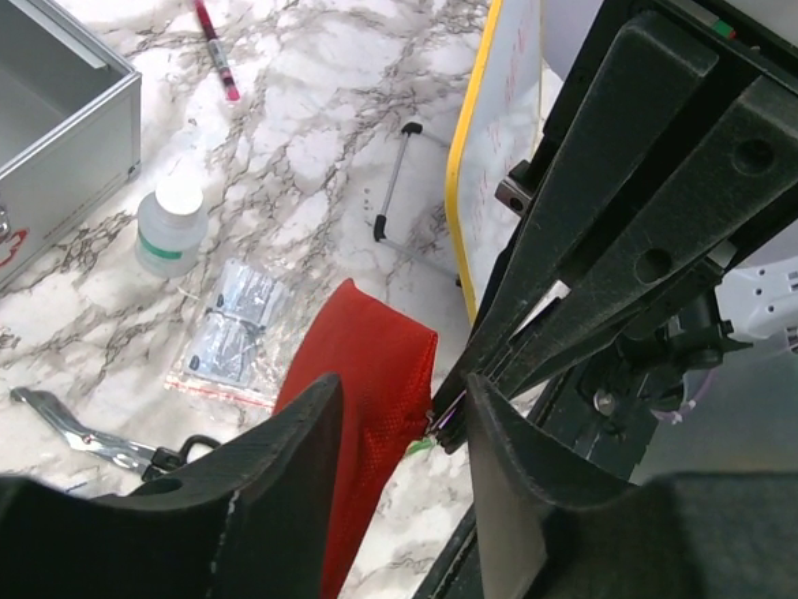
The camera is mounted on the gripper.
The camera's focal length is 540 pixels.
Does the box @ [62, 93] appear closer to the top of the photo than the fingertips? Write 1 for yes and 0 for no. 1
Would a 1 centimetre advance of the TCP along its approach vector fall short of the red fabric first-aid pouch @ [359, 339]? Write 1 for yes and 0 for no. 1
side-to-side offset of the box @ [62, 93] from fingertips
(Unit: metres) left: 0.261 metres
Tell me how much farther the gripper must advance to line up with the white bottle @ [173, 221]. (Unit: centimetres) ~19.1 centimetres
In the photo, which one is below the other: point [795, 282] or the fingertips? the fingertips
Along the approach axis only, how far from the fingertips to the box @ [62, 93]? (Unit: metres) ~0.293 metres
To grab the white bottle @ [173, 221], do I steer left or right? left
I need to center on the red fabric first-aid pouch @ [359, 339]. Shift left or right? left
